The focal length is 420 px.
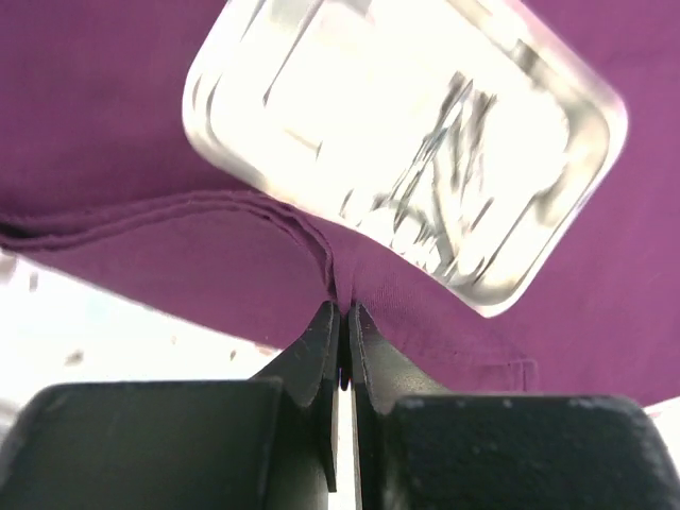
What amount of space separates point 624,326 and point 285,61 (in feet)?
1.16

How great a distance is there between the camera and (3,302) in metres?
0.26

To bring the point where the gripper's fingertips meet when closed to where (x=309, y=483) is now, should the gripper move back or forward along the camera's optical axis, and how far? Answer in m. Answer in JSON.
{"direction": "back", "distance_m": 0.090}

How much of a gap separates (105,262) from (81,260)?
0.048 feet

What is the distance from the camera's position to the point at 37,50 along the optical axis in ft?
0.76

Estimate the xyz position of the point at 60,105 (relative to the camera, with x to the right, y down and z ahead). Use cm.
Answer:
(-16.8, -9.1, 24.1)

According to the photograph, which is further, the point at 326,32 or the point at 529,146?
the point at 529,146

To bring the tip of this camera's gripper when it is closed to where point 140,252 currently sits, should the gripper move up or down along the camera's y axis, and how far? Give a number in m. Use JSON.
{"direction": "up", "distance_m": 0.024}

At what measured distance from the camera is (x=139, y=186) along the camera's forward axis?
26.0 cm

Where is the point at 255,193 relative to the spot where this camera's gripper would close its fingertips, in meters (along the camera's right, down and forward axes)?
(-0.058, -0.061, 0.116)

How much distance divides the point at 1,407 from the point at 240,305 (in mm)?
178

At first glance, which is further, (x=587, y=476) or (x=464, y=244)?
(x=464, y=244)

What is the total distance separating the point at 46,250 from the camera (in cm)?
25.1

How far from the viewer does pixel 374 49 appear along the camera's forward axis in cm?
26.4

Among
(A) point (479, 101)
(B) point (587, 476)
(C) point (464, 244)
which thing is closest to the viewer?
(B) point (587, 476)

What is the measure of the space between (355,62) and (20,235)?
23.2 centimetres

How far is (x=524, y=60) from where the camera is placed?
0.28 meters

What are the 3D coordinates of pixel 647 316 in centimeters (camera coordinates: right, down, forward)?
(26.5, 4.8, 36.6)

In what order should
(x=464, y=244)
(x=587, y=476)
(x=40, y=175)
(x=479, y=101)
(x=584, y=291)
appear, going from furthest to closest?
(x=584, y=291) → (x=464, y=244) → (x=479, y=101) → (x=40, y=175) → (x=587, y=476)

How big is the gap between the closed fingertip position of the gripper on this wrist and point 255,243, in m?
0.13

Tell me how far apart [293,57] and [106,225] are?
0.15m

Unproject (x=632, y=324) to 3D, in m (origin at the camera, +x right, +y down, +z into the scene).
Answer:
(0.251, 0.056, 0.365)

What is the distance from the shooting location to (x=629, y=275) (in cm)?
35.1

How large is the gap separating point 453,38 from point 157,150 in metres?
0.20

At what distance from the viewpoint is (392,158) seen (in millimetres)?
285

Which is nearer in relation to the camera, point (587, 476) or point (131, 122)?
point (587, 476)

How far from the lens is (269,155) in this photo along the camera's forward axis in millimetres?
268
